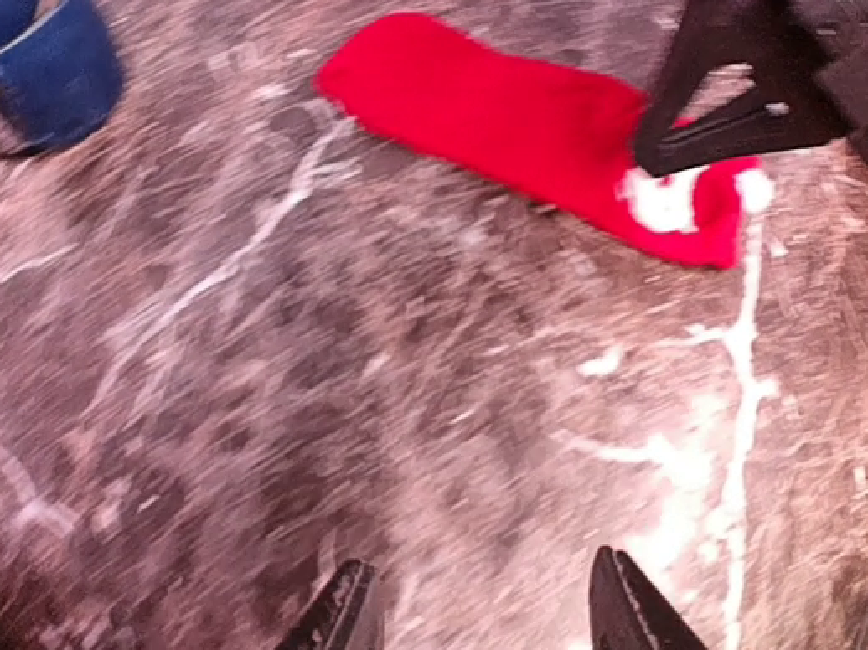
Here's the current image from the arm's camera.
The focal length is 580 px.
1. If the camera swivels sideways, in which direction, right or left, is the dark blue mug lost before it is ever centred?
Right.
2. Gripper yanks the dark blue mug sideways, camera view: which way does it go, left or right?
Right.
